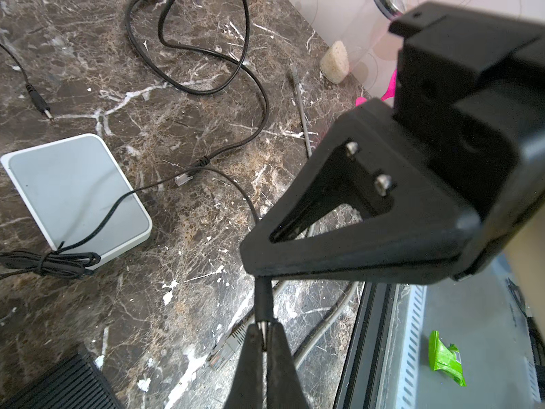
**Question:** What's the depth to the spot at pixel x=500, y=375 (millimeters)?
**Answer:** 449

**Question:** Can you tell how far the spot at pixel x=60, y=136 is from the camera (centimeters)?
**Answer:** 21.0

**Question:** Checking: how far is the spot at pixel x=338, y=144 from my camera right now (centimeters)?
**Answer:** 9.9

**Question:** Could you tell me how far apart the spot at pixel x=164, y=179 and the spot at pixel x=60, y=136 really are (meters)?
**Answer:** 0.097

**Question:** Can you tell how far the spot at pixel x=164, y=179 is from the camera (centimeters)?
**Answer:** 24.7

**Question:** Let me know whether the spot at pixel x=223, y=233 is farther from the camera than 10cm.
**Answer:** Yes.

